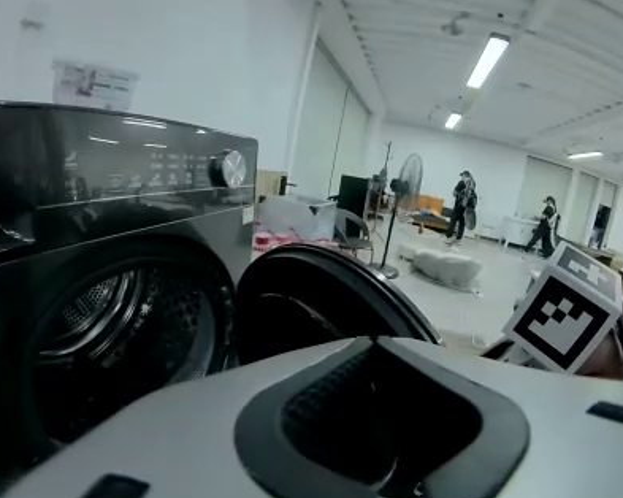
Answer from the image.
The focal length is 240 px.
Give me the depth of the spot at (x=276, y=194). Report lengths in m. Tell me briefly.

The z-distance from the camera to the spot at (x=276, y=194) is 2.1 metres.

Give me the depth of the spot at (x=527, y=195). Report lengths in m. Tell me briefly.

The z-distance from the camera to the spot at (x=527, y=195) is 3.9 metres.

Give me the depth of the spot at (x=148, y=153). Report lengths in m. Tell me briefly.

The z-distance from the camera to the spot at (x=148, y=153) is 0.3 metres.

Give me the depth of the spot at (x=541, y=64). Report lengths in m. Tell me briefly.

The z-distance from the camera to the spot at (x=541, y=64) is 1.4 metres.

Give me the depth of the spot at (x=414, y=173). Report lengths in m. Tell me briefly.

The z-distance from the camera to the spot at (x=414, y=173) is 2.3 metres.

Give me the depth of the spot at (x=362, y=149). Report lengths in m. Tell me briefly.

The z-distance from the camera to the spot at (x=362, y=149) is 4.9 metres.

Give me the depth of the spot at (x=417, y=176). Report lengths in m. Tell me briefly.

The camera sees the spot at (x=417, y=176) at a depth of 2.4 metres.

